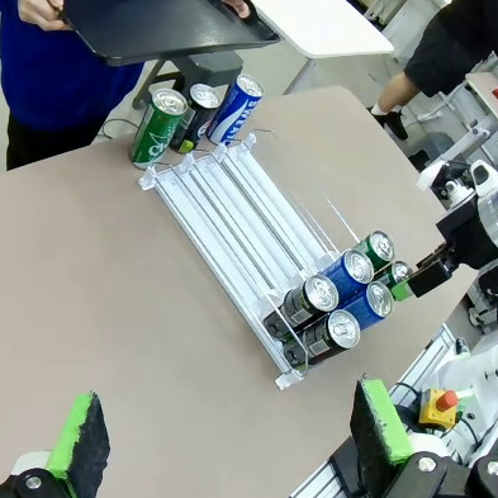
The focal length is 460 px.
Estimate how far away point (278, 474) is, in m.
0.576
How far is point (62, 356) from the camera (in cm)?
53.9
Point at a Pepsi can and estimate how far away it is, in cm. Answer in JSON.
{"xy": [351, 270], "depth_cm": 58.9}
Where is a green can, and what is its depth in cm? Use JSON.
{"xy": [379, 247], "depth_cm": 62.8}
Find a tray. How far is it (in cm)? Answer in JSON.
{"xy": [134, 13], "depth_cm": 65.0}
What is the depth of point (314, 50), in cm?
113.3
